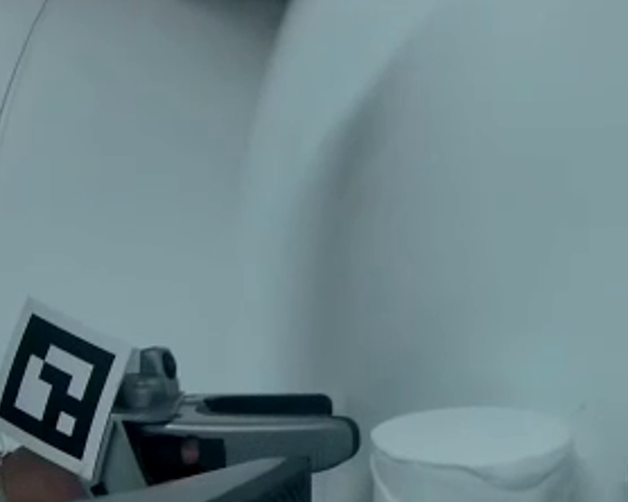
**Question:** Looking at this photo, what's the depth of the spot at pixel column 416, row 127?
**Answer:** Approx. 21.8 cm.

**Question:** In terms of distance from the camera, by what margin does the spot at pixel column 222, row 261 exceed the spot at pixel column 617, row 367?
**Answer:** Approx. 105.2 cm.

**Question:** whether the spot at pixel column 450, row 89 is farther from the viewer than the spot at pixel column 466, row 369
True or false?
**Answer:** True.

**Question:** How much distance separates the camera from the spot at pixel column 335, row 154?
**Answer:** Approx. 35.8 cm.

